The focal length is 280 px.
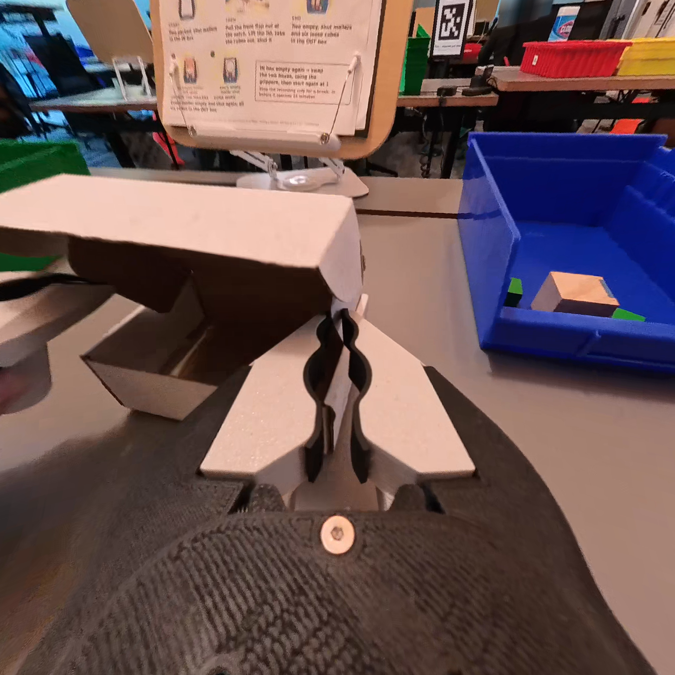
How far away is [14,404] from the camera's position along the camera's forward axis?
0.467 feet

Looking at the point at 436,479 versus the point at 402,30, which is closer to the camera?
the point at 436,479

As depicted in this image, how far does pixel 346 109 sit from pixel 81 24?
196.8cm

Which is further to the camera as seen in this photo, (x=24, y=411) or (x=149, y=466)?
(x=24, y=411)

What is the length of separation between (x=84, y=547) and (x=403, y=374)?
195 millimetres

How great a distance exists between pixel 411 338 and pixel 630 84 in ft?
5.725

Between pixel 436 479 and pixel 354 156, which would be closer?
pixel 436 479

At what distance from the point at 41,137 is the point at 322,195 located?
6.066 metres

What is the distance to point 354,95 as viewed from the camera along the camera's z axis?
337 mm

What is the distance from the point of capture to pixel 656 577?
13.8cm

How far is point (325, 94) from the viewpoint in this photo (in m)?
0.344

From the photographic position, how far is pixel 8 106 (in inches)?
97.64

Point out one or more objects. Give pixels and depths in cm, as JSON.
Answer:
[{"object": "wooden cube", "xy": [577, 292], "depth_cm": 22.7}, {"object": "lid", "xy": [182, 212], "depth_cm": 11.3}, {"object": "blue bin", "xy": [489, 255], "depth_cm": 22.4}, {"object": "stand", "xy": [270, 65], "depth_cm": 35.0}]

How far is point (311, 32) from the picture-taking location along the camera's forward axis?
331 mm

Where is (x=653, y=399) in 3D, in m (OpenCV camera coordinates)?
(0.229, 0.045, 0.206)

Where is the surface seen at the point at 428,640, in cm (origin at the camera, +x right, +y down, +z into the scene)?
(1.3, 4.2, 3.9)

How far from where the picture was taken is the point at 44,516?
16.2 centimetres

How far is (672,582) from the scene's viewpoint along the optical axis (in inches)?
5.41
